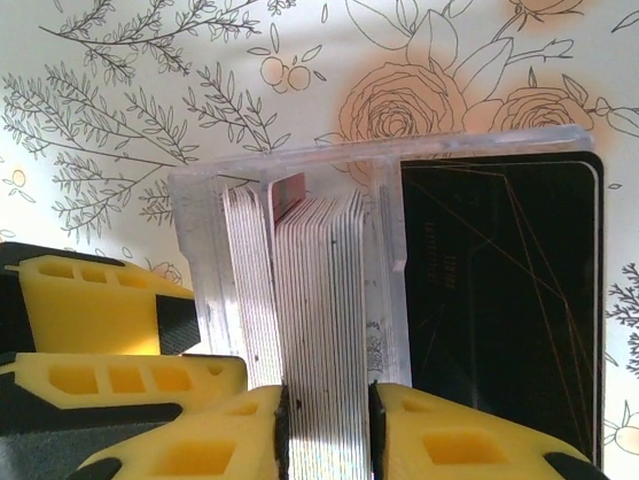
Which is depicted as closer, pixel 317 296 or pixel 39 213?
pixel 317 296

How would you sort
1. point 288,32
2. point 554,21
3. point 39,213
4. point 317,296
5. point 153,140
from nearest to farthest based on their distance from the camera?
point 317,296 → point 554,21 → point 288,32 → point 153,140 → point 39,213

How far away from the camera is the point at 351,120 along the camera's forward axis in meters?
0.15

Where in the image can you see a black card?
(499, 292)

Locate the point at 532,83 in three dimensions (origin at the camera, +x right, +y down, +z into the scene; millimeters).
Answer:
(61, -45, 126)

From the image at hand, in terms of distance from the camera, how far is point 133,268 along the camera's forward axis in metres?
0.17

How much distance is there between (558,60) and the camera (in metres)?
0.12

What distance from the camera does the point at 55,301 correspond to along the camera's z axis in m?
0.14

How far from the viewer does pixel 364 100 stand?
0.476 ft

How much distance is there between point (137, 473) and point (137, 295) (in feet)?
0.32

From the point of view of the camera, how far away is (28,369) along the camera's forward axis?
3.87 inches

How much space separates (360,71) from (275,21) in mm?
35

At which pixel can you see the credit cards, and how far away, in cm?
(321,292), 8.9 cm

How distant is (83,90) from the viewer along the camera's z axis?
18.6cm

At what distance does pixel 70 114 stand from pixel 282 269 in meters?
0.15

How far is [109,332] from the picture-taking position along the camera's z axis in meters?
0.15

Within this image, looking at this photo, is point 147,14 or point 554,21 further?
point 147,14

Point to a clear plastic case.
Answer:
(201, 223)

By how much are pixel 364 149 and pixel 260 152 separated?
0.04 m

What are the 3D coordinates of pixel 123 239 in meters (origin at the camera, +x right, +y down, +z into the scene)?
(-0.085, 0.000, 0.195)
